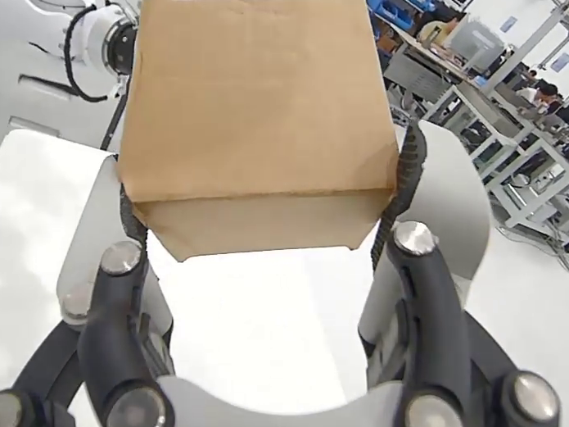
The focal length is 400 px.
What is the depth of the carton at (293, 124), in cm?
11.4
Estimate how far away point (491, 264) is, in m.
2.971
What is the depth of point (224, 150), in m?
0.110
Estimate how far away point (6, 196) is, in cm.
59.8
